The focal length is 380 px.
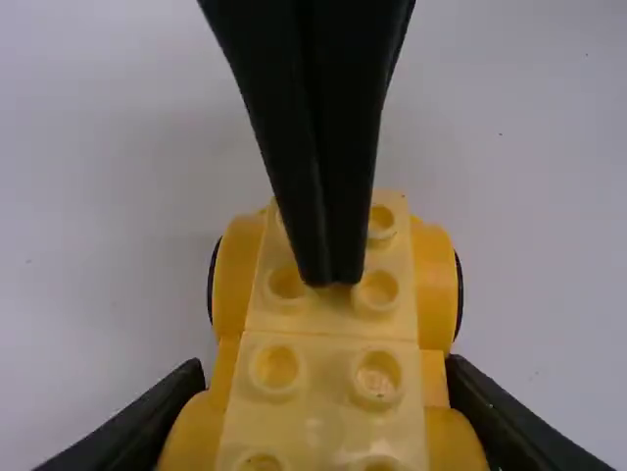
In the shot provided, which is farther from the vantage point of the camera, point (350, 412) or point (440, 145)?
point (440, 145)

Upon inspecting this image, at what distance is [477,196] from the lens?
0.14m

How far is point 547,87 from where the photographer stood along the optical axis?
0.597ft

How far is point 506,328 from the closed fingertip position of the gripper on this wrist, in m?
0.06

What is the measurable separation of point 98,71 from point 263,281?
180mm

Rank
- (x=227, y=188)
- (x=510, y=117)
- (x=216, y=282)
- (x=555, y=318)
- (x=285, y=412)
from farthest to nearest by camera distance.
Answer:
1. (x=510, y=117)
2. (x=227, y=188)
3. (x=555, y=318)
4. (x=216, y=282)
5. (x=285, y=412)

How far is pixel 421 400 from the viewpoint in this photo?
0.211 ft

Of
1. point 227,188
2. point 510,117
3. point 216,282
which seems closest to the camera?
point 216,282

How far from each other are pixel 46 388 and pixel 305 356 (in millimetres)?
81

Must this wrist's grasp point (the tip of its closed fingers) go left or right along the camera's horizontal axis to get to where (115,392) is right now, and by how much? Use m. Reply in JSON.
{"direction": "left", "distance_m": 0.056}

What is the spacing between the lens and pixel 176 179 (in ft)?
0.48

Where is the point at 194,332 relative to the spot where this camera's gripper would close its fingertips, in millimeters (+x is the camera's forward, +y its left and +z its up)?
(16, 37, 8)

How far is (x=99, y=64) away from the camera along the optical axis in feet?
0.64

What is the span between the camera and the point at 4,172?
0.15 meters

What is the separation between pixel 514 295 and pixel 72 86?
0.695 ft

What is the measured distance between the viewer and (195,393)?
0.270 ft

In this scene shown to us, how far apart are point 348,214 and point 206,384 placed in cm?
6.1

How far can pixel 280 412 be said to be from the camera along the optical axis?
0.202 ft

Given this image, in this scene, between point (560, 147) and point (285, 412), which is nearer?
point (285, 412)

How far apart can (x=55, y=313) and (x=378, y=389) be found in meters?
0.10

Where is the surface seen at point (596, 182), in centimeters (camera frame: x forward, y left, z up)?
(14.6, -10.6, 2.2)

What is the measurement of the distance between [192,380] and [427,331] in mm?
53

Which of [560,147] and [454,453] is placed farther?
[560,147]

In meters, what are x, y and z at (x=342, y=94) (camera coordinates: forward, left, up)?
(0.049, -0.003, 0.018)

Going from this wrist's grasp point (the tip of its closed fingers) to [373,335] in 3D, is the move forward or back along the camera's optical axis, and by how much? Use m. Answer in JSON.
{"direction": "back", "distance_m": 0.025}

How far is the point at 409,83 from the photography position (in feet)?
0.60

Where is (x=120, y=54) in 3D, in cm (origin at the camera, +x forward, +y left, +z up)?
(19.9, 10.6, 9.7)
